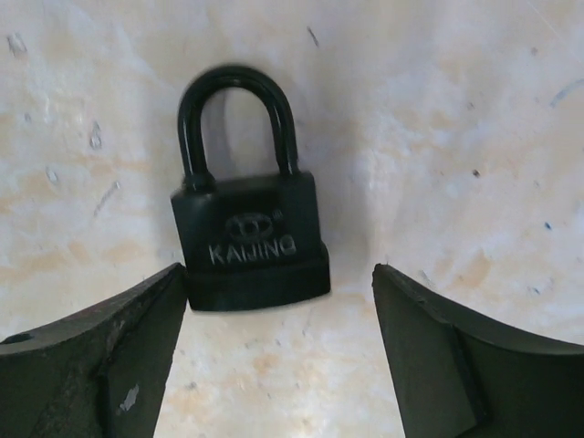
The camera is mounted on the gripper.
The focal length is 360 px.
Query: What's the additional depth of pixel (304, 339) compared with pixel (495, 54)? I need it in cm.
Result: 4.5 centimetres
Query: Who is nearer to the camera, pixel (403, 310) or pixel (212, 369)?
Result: Pixel (403, 310)
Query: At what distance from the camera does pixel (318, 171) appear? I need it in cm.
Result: 14.7 centimetres
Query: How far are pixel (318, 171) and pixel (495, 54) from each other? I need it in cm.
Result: 7.9 centimetres
